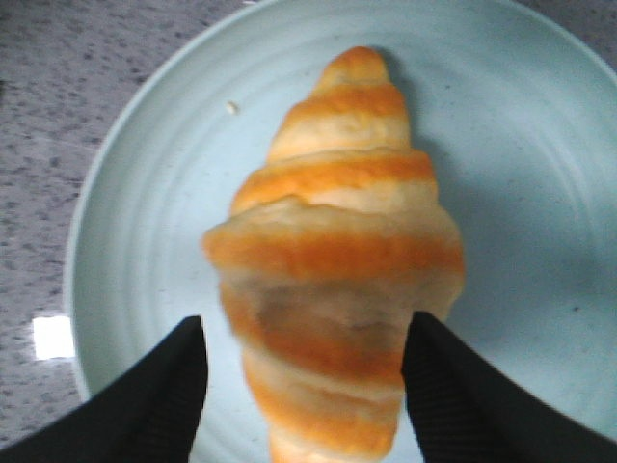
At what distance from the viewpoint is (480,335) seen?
177 millimetres

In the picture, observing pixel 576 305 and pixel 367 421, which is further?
pixel 576 305

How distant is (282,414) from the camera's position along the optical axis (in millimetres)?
145

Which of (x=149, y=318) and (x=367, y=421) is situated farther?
(x=149, y=318)

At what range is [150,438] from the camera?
0.249 ft

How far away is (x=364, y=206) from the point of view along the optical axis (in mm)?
136

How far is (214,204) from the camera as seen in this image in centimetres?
17.7

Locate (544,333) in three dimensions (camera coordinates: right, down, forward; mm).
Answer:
(86, 41, 176)

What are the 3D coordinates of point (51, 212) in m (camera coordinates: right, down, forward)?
(-0.100, -0.003, 0.183)

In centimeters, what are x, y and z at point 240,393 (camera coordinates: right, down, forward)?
(-2.7, 6.5, 18.0)

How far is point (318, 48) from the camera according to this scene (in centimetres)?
16.9

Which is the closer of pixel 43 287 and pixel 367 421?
pixel 367 421

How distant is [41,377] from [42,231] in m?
0.06

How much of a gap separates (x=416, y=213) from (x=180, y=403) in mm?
84

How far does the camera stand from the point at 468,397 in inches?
3.07

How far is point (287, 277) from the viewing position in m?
0.13

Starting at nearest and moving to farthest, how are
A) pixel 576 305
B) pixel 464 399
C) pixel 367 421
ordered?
pixel 464 399
pixel 367 421
pixel 576 305

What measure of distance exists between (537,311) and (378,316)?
0.08 m

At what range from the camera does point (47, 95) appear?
0.18 m

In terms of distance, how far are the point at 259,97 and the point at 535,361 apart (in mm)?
141

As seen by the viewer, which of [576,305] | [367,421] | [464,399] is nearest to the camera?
[464,399]

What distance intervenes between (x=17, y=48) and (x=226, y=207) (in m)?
0.10

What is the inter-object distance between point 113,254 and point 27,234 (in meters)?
0.04
